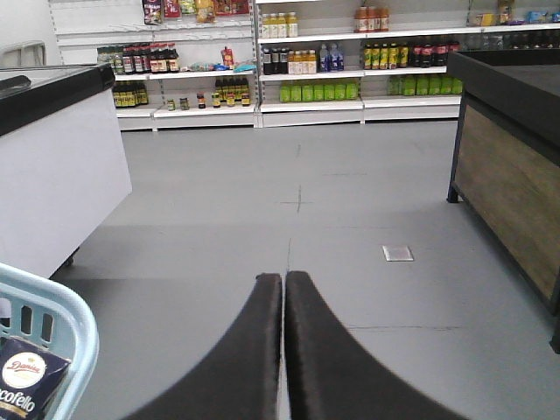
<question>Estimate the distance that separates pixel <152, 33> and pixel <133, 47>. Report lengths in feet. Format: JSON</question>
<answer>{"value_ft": 0.8}</answer>
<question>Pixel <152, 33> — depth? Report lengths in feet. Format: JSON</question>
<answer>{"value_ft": 12.9}</answer>
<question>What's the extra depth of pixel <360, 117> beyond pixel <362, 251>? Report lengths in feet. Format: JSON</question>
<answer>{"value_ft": 6.1}</answer>
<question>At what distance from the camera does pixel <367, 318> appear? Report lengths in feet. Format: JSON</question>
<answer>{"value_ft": 5.0}</answer>
